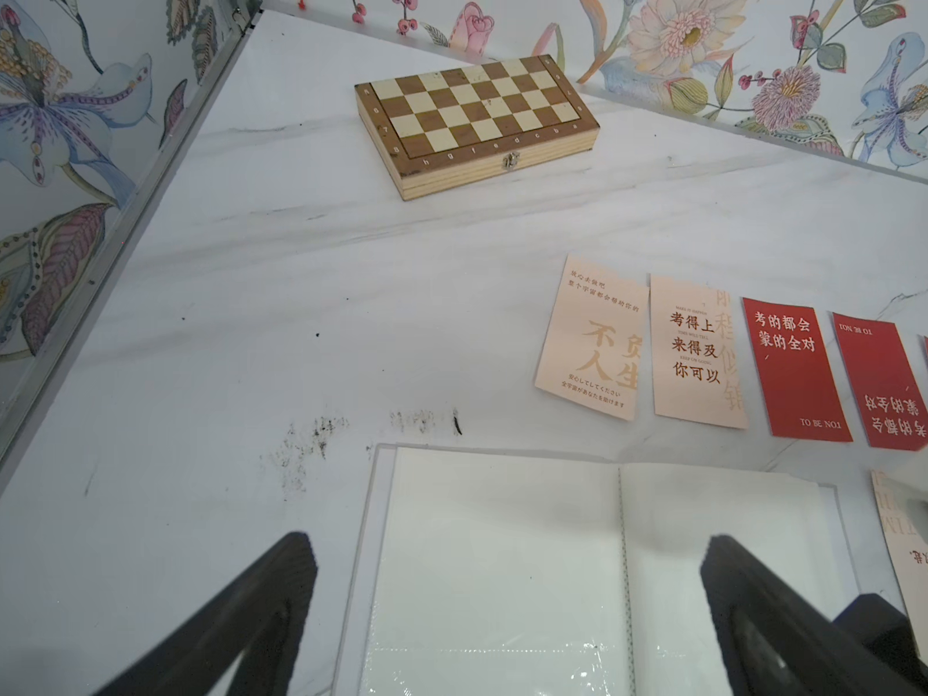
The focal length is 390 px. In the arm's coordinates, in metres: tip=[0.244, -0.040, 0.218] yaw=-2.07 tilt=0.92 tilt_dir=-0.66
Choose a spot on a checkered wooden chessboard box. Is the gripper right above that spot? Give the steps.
Checkered wooden chessboard box: at (457, 126)
Going straight down, the gripper lands at: (460, 541)
Offset right in the image: about -0.027 m
Offset up in the image: about 0.357 m
Image right, in the arm's axes = (cos(yaw), sin(yaw)) = (cos(-2.07), sin(-2.07)) = (-0.479, -0.878)
Image up, in the arm's axes = (-sin(yaw), cos(yaw)) = (0.878, -0.479)
Move = offset right * image right + offset up * image up = -0.027 * (-0.479, -0.878) + 0.357 * (0.878, -0.479) = (0.326, -0.147) m
New position = tip + move = (0.244, -0.040) + (0.326, -0.147) = (0.570, -0.187) m
Length of the move = sqrt(0.326^2 + (-0.147)^2) = 0.358 m
Lined up (within 0.02 m)? 0.358 >= 0.02, so no
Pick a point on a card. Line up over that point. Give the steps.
Card: at (697, 387)
Going straight down, the gripper lands at: (460, 541)
Offset right in the image: about 0.218 m
Offset up in the image: about 0.123 m
Image right, in the arm's axes = (cos(yaw), sin(yaw)) = (cos(-2.07), sin(-2.07)) = (-0.479, -0.878)
Image up, in the arm's axes = (-sin(yaw), cos(yaw)) = (0.878, -0.479)
Move = offset right * image right + offset up * image up = 0.218 * (-0.479, -0.878) + 0.123 * (0.878, -0.479) = (0.004, -0.250) m
New position = tip + move = (0.244, -0.040) + (0.004, -0.250) = (0.248, -0.290) m
Length of the move = sqrt(0.004^2 + (-0.250)^2) = 0.250 m
Lined up before moving (within 0.02 m)? 0.250 >= 0.02, so no
